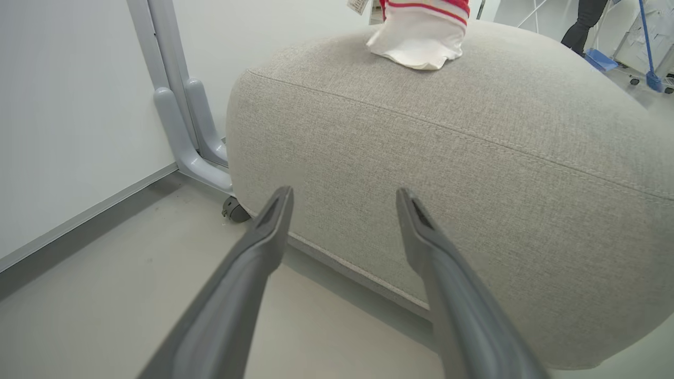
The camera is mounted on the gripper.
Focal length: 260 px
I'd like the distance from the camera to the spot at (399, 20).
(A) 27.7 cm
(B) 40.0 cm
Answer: (A)
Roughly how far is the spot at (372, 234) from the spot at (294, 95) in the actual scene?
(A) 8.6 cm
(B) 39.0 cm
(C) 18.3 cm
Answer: (C)
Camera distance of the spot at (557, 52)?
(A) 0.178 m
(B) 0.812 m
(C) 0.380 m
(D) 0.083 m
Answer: (C)
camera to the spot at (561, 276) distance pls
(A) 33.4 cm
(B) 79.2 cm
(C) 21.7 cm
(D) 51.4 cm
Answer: (C)
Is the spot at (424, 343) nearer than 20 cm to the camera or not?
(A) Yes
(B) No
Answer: (B)
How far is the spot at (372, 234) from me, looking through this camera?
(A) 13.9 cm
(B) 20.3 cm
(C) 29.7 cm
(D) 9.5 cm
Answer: (C)
